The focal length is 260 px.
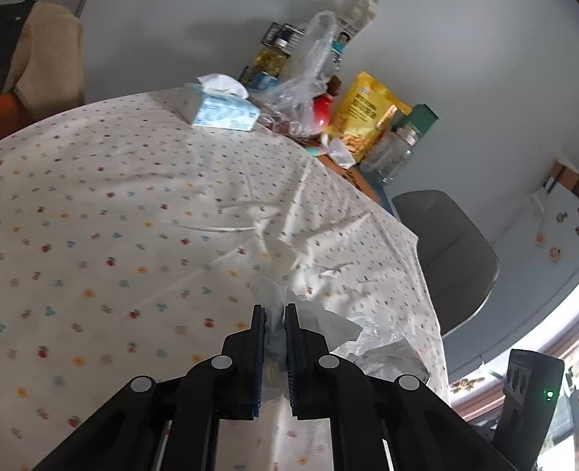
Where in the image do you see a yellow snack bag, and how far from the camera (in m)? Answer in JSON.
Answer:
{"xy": [366, 115], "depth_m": 0.739}

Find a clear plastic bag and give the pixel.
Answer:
[306, 77]

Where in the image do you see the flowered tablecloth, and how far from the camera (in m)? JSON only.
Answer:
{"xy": [103, 229], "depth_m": 0.175}

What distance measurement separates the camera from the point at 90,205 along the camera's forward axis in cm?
18.2

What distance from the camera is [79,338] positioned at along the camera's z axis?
113mm

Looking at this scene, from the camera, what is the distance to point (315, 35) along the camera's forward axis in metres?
0.531

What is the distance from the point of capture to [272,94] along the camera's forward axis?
23.28 inches

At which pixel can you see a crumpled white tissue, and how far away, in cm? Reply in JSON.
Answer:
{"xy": [306, 314], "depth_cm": 13.6}

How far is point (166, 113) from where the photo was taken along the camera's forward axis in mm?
381

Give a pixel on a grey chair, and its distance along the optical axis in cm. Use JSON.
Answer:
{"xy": [451, 255], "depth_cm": 75.5}

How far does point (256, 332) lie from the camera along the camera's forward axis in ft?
0.315

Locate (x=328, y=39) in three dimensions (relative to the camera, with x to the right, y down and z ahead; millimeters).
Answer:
(109, -504, 528)

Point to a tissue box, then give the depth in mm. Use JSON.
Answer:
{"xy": [217, 106], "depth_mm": 396}

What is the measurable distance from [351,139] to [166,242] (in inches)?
28.50

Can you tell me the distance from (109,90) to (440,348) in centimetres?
161.7

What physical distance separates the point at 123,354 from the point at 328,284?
0.734ft

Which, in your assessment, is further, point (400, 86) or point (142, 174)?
point (400, 86)

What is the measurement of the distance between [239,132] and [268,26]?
699 mm

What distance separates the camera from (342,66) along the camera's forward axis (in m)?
0.839

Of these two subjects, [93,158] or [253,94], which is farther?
[253,94]

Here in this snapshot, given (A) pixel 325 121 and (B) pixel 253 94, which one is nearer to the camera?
(B) pixel 253 94

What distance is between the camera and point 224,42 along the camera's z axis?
83.6 centimetres

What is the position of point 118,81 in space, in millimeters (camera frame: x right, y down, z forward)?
(-835, -791, 934)
